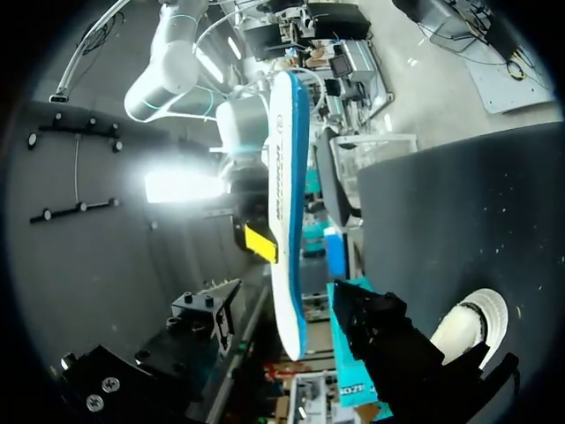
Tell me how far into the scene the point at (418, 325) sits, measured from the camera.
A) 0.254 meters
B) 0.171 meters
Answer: A
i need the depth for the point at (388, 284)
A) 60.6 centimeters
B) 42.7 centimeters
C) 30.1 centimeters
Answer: B
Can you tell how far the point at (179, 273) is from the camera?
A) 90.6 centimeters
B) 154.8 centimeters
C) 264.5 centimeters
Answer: C
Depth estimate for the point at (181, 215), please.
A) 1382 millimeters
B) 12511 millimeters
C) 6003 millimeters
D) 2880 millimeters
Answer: D
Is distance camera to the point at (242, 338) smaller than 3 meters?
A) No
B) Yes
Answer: A
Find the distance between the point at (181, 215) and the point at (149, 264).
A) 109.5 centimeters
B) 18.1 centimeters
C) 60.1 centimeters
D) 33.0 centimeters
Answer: A
